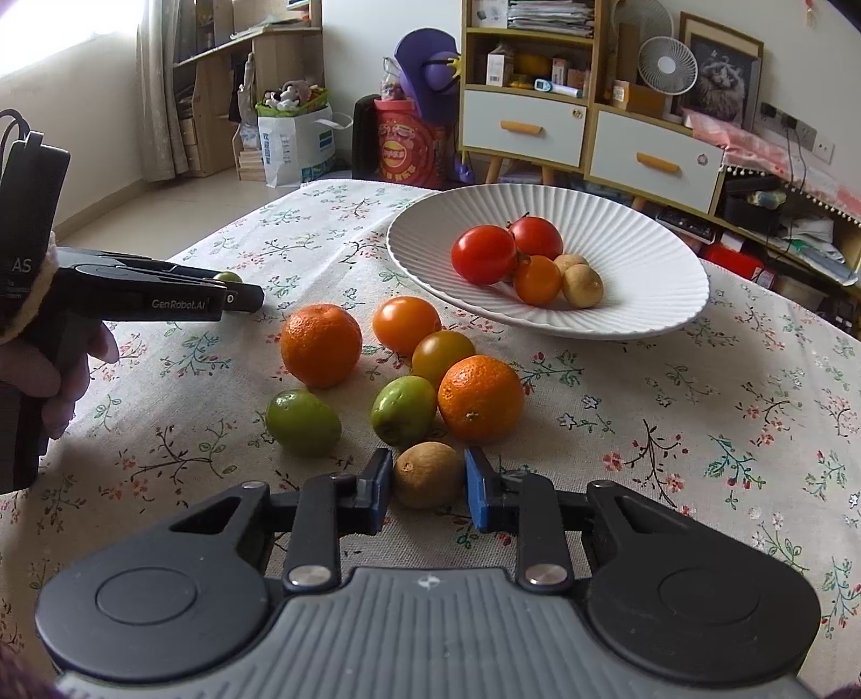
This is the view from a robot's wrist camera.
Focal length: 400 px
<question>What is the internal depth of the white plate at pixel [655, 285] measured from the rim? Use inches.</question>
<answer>1.4</answer>
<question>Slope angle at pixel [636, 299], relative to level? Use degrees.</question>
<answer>25</answer>
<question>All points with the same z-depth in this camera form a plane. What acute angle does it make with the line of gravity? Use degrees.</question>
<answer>41</answer>
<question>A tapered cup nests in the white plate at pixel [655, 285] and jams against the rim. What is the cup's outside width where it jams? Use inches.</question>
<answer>7.9</answer>
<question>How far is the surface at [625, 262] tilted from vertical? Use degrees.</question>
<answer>63</answer>
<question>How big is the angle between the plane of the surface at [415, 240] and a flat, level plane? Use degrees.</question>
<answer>27</answer>
